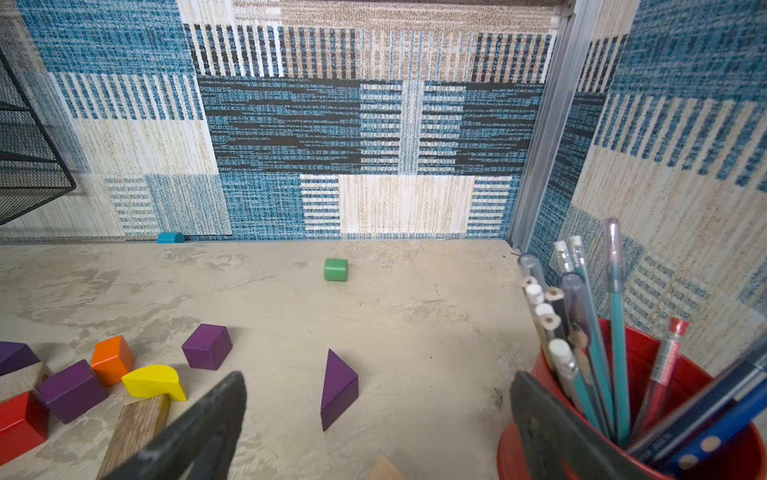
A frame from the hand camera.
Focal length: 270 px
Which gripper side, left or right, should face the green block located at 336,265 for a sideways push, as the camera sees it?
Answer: left
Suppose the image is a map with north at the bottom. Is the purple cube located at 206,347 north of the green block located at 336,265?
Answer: yes
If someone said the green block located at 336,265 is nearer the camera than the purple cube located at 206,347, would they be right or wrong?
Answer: wrong
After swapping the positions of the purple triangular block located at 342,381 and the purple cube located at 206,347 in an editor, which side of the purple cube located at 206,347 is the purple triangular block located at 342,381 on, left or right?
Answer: left
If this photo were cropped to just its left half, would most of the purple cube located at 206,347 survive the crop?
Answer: yes
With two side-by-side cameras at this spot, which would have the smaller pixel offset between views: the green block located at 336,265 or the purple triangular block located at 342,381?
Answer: the green block
